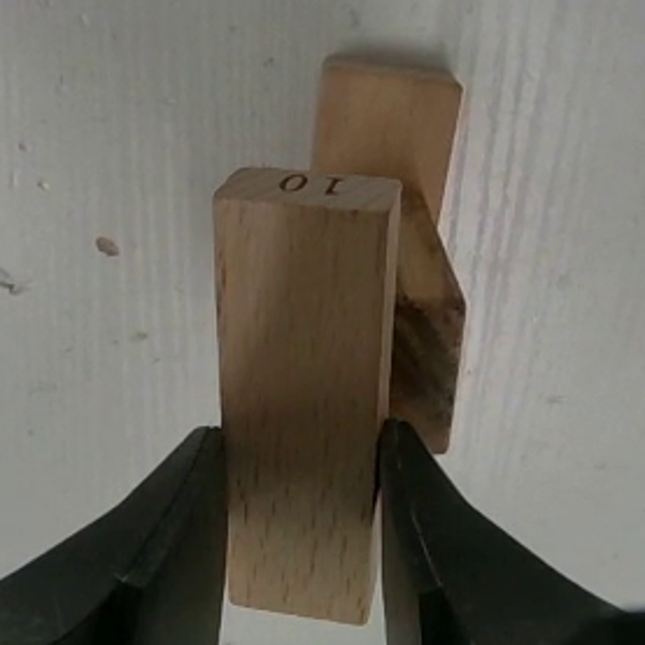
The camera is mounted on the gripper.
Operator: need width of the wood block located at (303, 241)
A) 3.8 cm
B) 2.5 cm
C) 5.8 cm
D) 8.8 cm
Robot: B
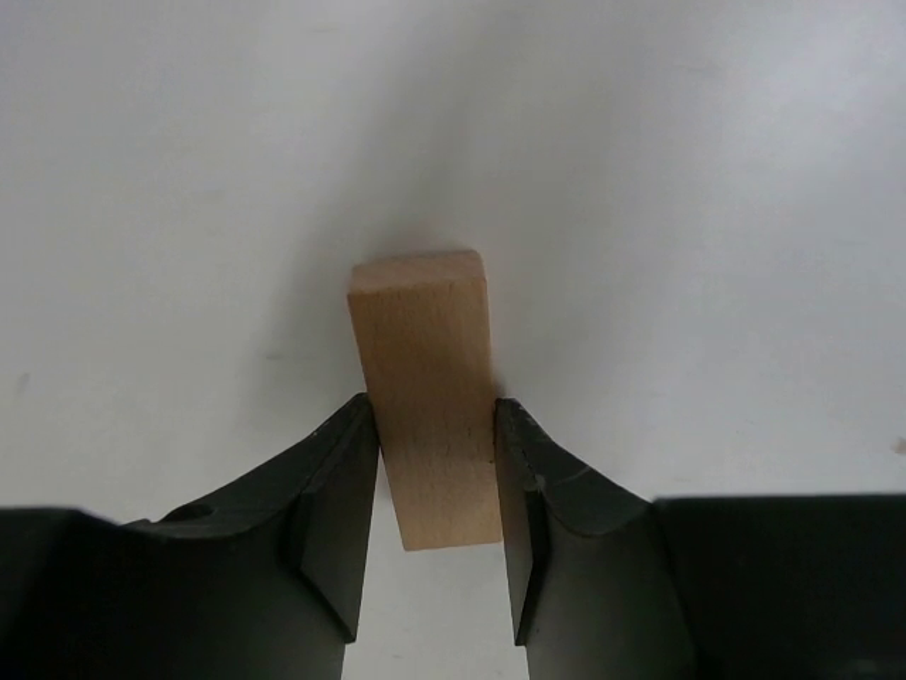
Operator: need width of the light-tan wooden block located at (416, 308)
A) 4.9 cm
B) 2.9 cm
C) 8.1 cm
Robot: B
